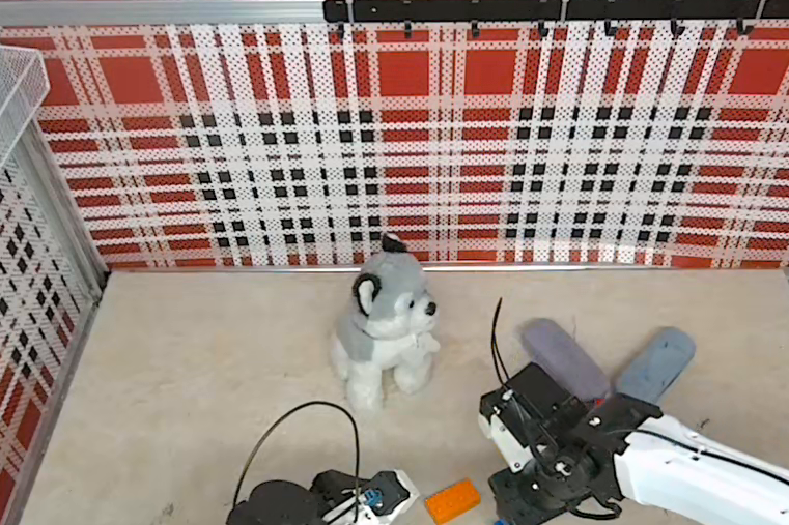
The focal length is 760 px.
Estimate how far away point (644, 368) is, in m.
1.073
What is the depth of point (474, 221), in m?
1.244
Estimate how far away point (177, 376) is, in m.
1.105
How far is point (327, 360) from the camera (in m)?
1.109
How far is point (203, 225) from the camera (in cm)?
121.9
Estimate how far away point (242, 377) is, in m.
1.106
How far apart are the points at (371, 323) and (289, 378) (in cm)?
21.5
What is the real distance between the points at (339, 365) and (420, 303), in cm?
18.1
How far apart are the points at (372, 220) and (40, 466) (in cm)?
60.0
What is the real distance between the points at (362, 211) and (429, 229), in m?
0.116
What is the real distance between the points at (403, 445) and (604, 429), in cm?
46.1
